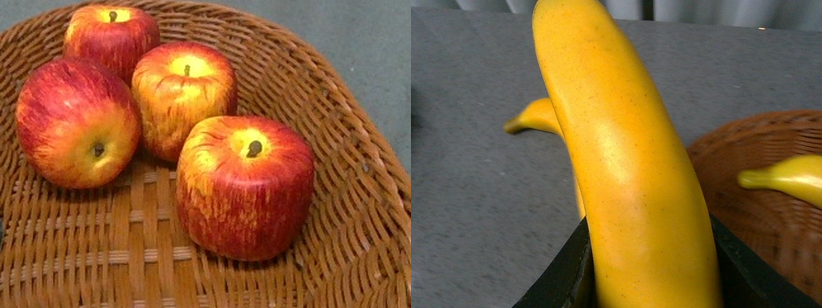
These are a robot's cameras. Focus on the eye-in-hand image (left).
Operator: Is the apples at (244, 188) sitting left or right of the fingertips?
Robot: right
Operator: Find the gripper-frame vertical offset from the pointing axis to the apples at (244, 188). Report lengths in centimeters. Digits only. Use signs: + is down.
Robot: 8.8
